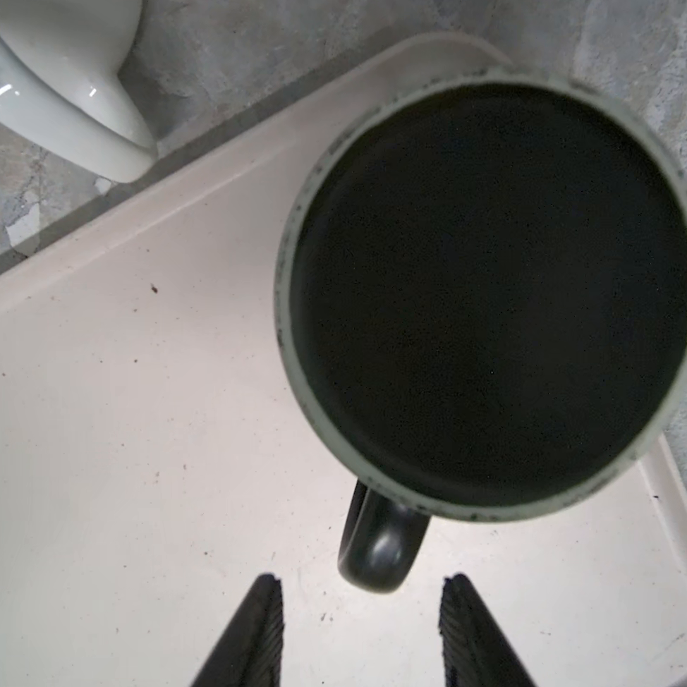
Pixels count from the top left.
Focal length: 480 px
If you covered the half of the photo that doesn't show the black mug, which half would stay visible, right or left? right
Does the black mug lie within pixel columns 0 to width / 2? no
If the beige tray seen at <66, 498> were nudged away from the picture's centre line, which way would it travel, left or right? left
